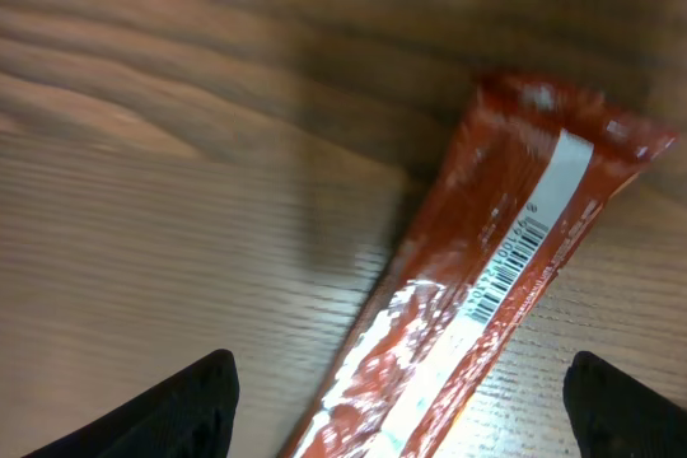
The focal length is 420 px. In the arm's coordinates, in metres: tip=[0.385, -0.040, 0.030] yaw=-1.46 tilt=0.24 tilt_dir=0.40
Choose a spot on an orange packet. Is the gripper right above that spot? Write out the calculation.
Orange packet: at (550, 150)
Where the gripper would land: (402, 322)
Offset right in the image ≈ 0.038 m
Offset up in the image ≈ 0.050 m
Image right, in the arm's axes = (cos(yaw), sin(yaw)) = (cos(-1.46), sin(-1.46)) = (0.111, -0.994)
Image up, in the arm's axes = (-sin(yaw), cos(yaw)) = (0.994, 0.111)
Move = offset right × image right + offset up × image up = 0.038 × (0.111, -0.994) + 0.050 × (0.994, 0.111) = (0.054, -0.032) m
Target = tip + move = (0.385, -0.040) + (0.054, -0.032) = (0.439, -0.072) m
Distance to move = √(0.054² + (-0.032)²) = 0.063 m
Lined up (within 0.02 m)? 0.063 ≥ 0.02, so no
